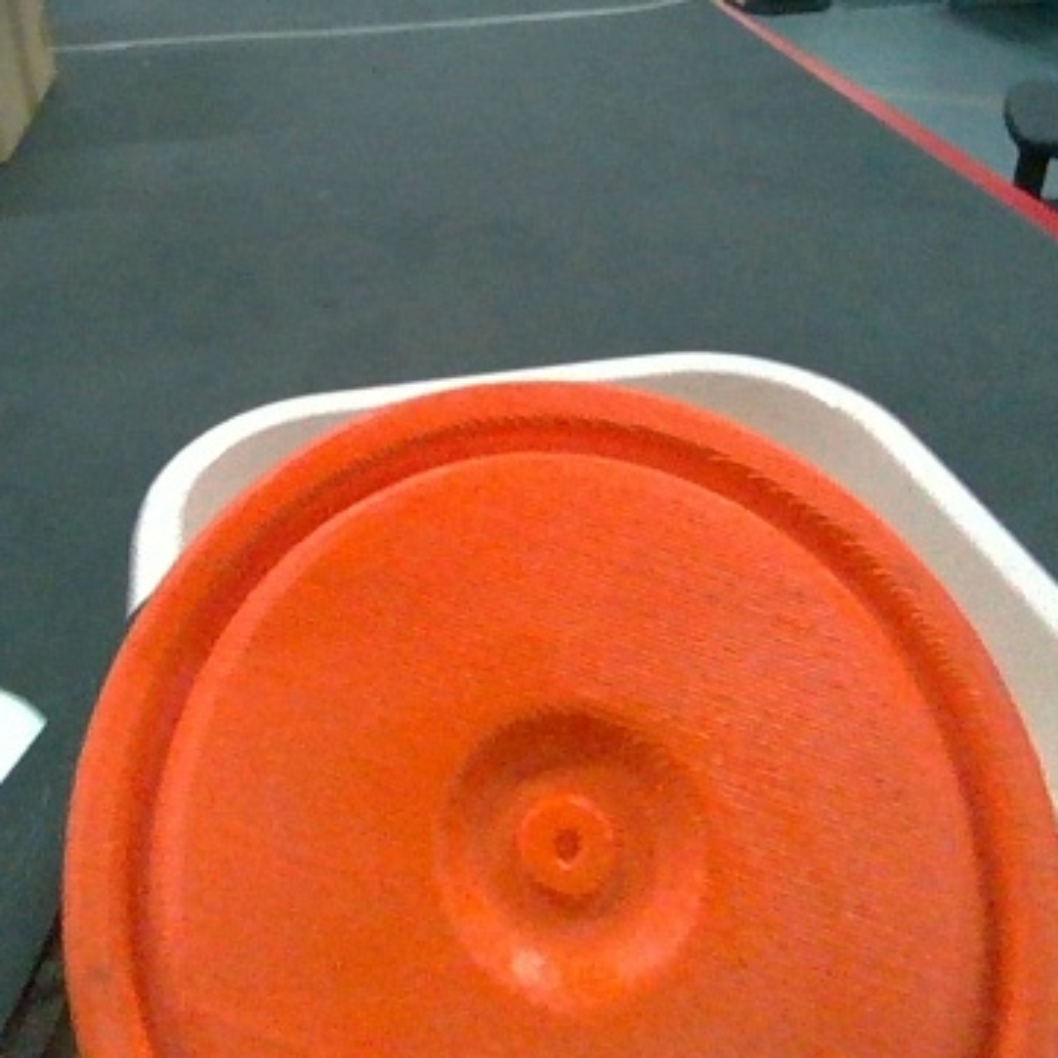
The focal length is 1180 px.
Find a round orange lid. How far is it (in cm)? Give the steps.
Location: (543, 728)
Edge pixels: (95, 720), (1018, 720)
Size in the image = 1018 - 95 = 923 px
True size ≈ 5.0 cm
Depth = focal length × true size / size in the image = 1180 × 5.0 / 923 = 6.4 cm
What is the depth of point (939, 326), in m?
0.71
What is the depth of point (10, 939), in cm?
6.2
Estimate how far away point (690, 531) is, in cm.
6.5
